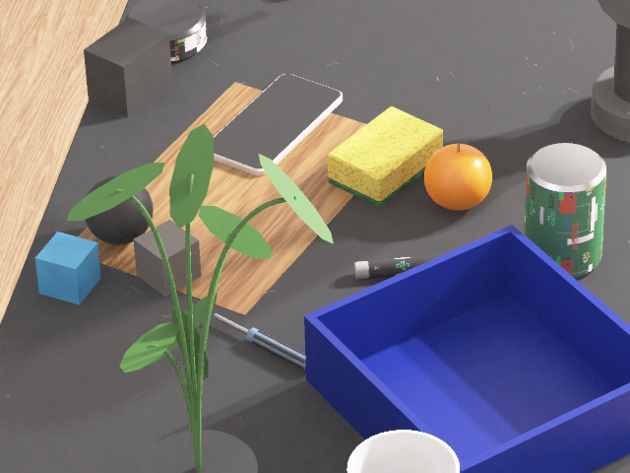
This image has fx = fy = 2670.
How far into the scene is the screwdriver at 269,344, counting from the camera? ~243 centimetres
Estimate, in the real 3D scene, the distance from the screwdriver at 269,344 to the block at 175,254. ~13 centimetres
Give the depth of the block at 175,254 relative to the camera. ~249 centimetres
ok so point 454,287 and point 24,82, which one is further away from the camera in this shot Point 24,82
I'd like the distance from the camera to point 175,460. ~220 centimetres
Judging by depth only, is the sponge at 384,156 nearer to the viewer than point 535,432? No
What distance separates point 463,176 from the sponge at 384,156? ~9 centimetres
